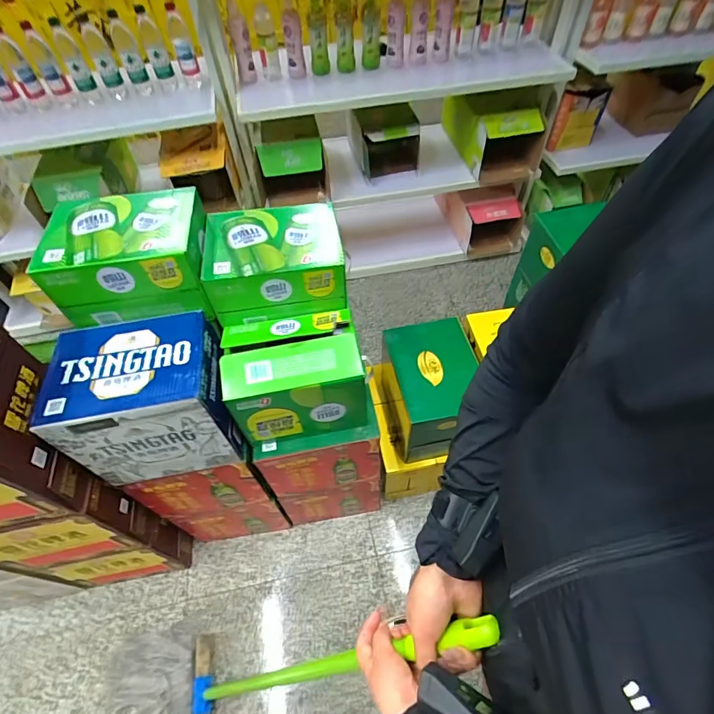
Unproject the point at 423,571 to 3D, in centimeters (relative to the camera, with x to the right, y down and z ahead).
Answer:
(6.8, 21.8, 42.5)

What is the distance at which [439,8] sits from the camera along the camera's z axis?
2.018 m

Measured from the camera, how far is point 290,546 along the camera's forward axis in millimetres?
1364

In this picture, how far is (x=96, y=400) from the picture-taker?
0.725 meters

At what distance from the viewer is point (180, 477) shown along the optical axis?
37.55 inches

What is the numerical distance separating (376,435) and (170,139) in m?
1.457

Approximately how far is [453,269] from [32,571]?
2063mm

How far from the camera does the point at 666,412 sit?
0.175m

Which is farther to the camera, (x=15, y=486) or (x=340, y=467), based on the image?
(x=340, y=467)

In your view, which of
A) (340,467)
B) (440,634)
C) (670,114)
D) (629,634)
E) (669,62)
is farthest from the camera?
(670,114)

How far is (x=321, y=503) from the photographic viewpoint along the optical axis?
1271mm

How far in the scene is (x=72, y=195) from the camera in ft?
5.007

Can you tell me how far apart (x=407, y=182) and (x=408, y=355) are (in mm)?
1092

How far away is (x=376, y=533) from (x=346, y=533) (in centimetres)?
9.8

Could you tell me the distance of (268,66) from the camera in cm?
155.8

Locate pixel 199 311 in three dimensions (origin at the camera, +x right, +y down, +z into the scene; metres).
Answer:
(-0.316, -0.091, 0.837)

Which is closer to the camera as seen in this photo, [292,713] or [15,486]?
[15,486]

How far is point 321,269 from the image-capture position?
816 mm

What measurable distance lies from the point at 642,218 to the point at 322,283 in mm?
662

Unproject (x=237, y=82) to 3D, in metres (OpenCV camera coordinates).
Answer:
(-0.443, -1.020, 1.555)

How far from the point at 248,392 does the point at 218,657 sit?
88.8cm

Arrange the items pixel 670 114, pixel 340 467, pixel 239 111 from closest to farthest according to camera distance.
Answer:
pixel 340 467 < pixel 239 111 < pixel 670 114

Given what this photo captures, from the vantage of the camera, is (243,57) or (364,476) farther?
(243,57)
